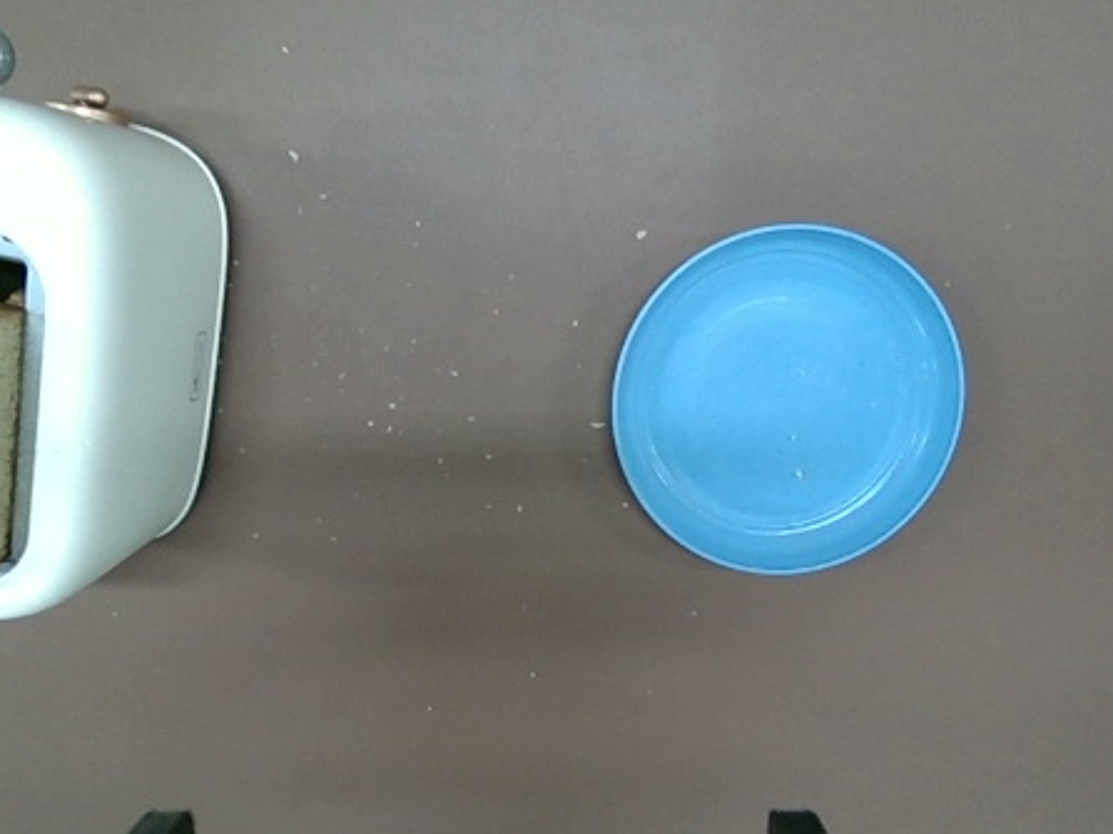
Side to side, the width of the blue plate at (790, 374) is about 198 mm.
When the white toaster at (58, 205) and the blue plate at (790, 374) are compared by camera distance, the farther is the blue plate.
